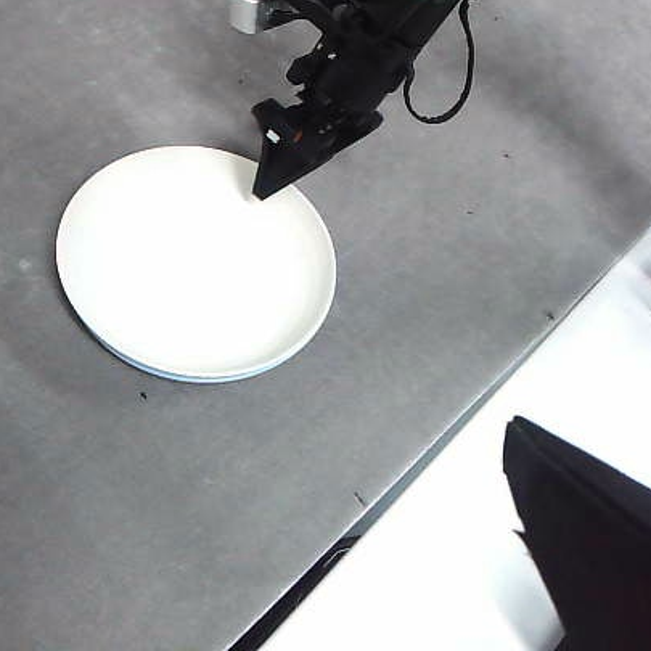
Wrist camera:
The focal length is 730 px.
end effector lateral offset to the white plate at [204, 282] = 0.025 m left.
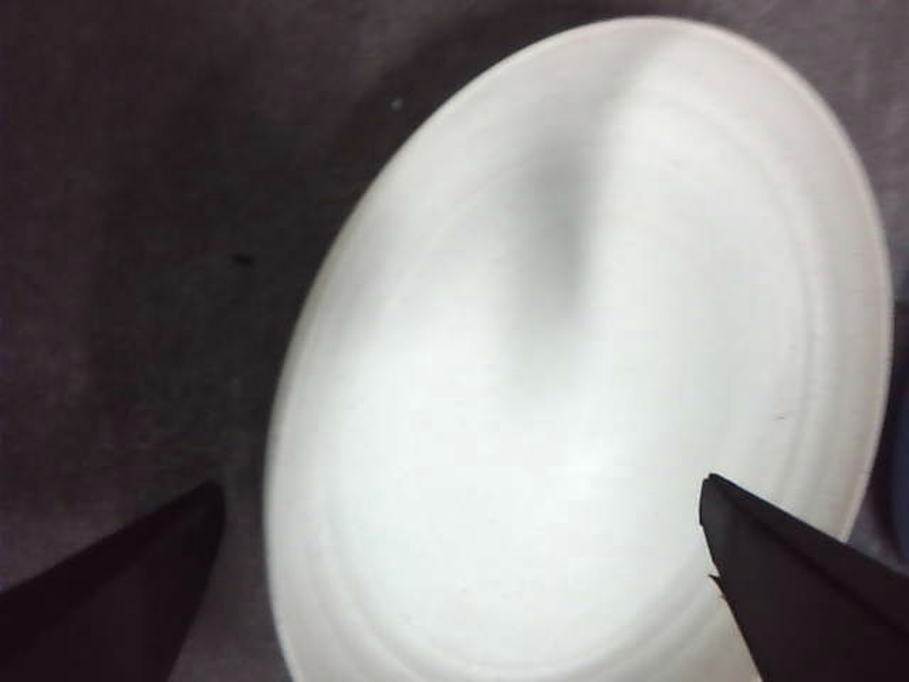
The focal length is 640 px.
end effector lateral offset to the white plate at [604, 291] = 0.038 m right.
